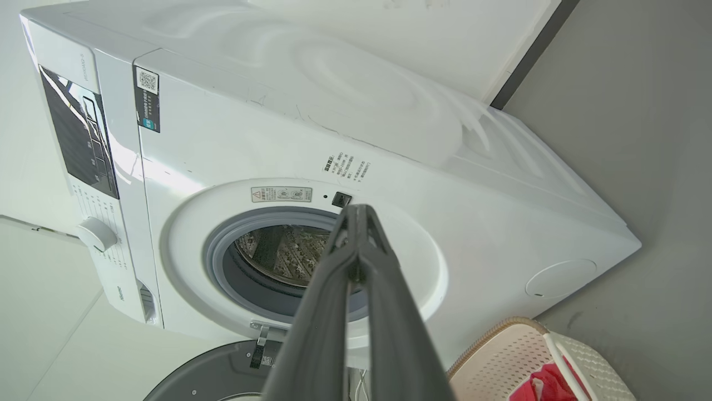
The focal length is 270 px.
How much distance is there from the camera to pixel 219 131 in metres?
0.293

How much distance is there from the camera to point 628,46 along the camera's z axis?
0.528m

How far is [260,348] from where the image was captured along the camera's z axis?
0.583 meters

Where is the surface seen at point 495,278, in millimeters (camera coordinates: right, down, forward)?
(236, 134, 451)

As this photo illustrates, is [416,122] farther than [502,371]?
No

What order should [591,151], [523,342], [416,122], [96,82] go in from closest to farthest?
[96,82], [416,122], [523,342], [591,151]

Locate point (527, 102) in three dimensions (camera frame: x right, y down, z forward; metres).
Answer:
(0.504, -0.278, 0.786)

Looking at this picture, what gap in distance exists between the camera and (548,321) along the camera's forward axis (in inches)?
20.91

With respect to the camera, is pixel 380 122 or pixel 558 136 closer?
pixel 380 122

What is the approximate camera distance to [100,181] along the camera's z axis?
0.352 meters

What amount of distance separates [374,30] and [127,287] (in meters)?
0.845

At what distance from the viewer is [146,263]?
0.454 m

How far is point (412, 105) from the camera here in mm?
487

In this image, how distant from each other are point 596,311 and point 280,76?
0.635 meters

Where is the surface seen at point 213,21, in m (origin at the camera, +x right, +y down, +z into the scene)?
(-0.215, -0.269, 0.411)

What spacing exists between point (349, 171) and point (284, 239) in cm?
58.5

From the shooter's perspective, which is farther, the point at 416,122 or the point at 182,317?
the point at 182,317

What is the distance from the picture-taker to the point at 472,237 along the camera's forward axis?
388mm

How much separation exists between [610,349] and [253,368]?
64.9cm

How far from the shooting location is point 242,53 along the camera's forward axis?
35.7 centimetres

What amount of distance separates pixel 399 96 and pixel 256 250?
18.94 inches

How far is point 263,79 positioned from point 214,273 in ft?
1.164

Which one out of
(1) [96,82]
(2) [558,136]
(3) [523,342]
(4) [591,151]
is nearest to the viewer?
(1) [96,82]
